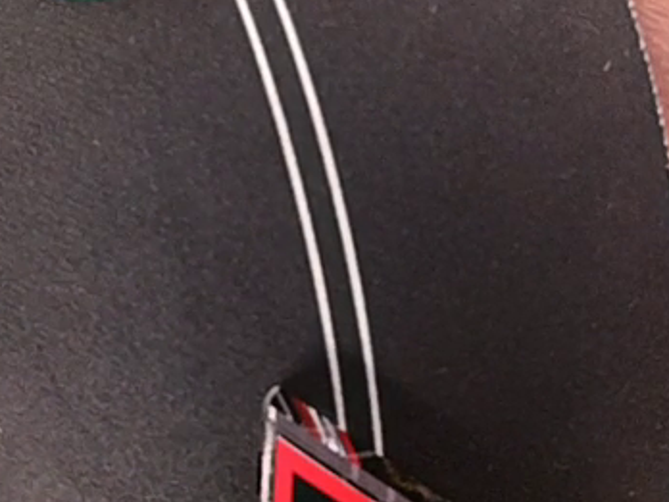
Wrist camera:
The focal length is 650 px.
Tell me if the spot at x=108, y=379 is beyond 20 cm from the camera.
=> no
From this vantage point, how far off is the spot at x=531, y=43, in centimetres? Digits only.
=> 8.4
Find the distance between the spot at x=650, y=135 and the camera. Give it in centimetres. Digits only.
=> 8.3
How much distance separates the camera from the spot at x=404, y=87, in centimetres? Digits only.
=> 8.6
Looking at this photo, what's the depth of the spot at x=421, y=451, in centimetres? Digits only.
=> 9.0
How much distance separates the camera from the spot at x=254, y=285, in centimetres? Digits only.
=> 9.0
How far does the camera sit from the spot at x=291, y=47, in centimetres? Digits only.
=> 8.7
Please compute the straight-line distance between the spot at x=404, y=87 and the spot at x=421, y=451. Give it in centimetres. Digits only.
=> 5.1
